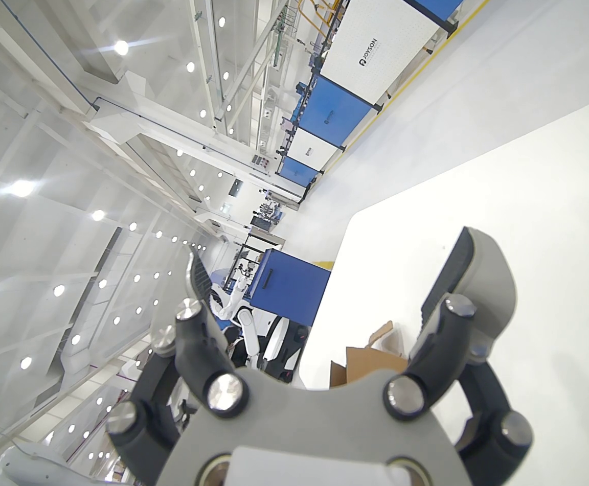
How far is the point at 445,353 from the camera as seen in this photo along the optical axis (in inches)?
2.39

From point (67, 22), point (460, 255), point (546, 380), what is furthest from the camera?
point (67, 22)

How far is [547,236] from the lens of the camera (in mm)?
270

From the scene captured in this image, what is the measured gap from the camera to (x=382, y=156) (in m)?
2.859

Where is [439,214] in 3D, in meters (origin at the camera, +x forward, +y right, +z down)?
(0.482, 0.303, -0.058)

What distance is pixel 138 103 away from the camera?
12.699ft

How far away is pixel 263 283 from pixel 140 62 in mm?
4343

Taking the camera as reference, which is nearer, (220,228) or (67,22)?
(67,22)

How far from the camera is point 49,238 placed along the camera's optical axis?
156.31 inches

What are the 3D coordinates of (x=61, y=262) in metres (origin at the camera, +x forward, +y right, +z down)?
(4.324, -4.048, 0.356)

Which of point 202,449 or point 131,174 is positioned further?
point 131,174

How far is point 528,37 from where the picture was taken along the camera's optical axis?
1295mm

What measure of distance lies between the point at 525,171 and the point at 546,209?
0.076 metres

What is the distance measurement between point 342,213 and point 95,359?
21.196 feet

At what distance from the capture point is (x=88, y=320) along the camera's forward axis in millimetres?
5301

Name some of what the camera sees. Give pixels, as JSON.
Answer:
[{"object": "carton", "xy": [368, 359]}]

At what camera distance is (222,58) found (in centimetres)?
483.1

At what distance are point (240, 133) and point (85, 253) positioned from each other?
4.200 metres
